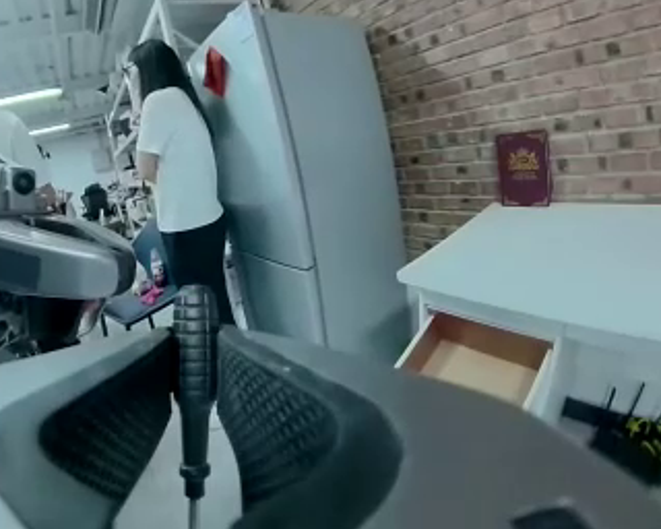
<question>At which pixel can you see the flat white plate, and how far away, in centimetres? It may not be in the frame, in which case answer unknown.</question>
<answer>unknown</answer>
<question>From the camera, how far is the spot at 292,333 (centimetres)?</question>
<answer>Approx. 119.6 centimetres.</answer>
